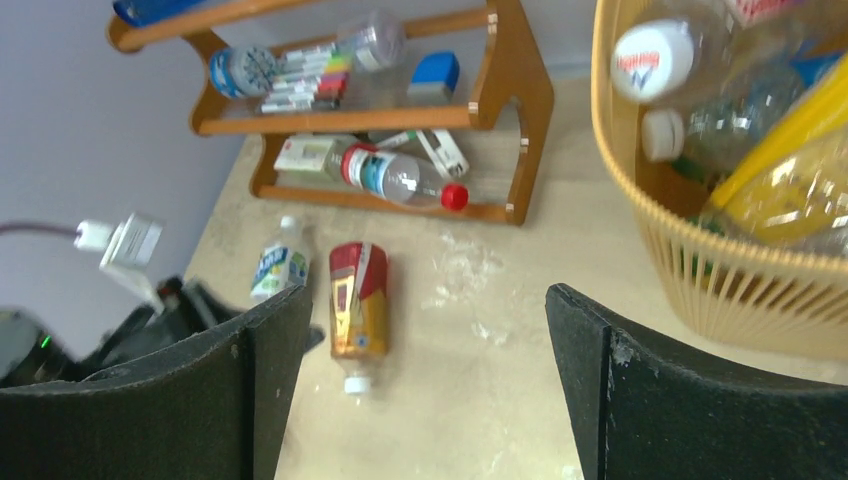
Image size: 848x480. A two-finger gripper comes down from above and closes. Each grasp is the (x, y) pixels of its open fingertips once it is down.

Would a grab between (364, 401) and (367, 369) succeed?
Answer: Yes

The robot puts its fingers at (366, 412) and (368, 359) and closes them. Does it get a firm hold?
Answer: No

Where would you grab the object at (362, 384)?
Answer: [[366, 401], [367, 370]]

